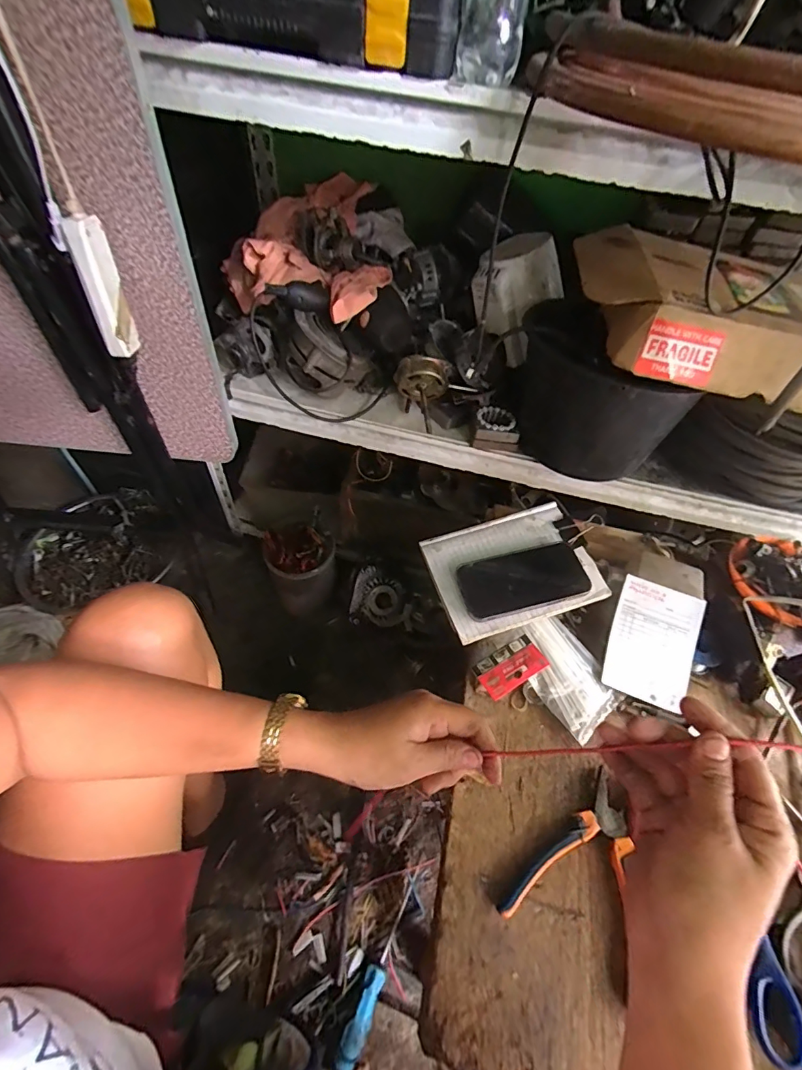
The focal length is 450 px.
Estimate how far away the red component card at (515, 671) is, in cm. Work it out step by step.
Opposite edges: (479, 688), (535, 645)
True span ≈ 8.3 cm
Span in the image = √((535 - 479)² + (688 - 645)²) = 71 px
Distance = focal length · true span / span in the image = 450 · 8.3 / 71 = 52.6 cm
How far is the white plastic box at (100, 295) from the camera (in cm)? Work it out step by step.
Opposite edges: (76, 214), (128, 358)
True span ≈ 17.0 cm
Span in the image = √((128 - 76)² + (358 - 214)²) = 153 px
Distance = focal length · true span / span in the image = 450 · 17.0 / 153 = 50.0 cm
